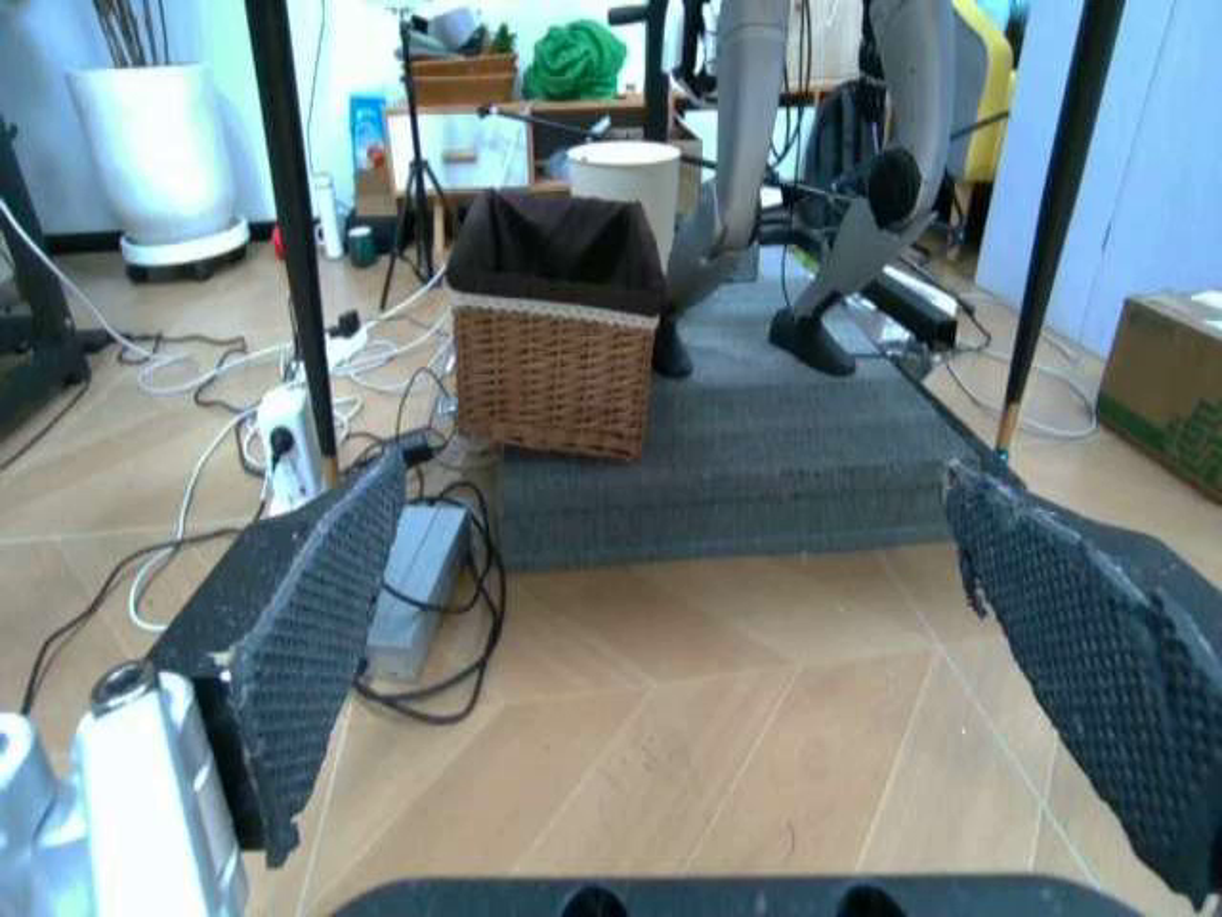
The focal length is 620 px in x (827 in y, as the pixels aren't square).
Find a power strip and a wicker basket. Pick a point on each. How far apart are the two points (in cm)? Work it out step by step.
Power strip: pixel (430, 539), depth: about 97.4 cm
Wicker basket: pixel (554, 373), depth: about 94.2 cm
Offset in the image plane: about 27.7 cm
Depth offset = 97.4 - 94.2 = 3.2 cm
Total distance = sqrt(offset in the image plane^2 + depth offset^2) = sqrt(27.7^2 + 3.2^2) = 27.9 cm
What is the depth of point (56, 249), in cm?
238.8
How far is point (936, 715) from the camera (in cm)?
78.2
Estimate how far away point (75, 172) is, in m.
2.311
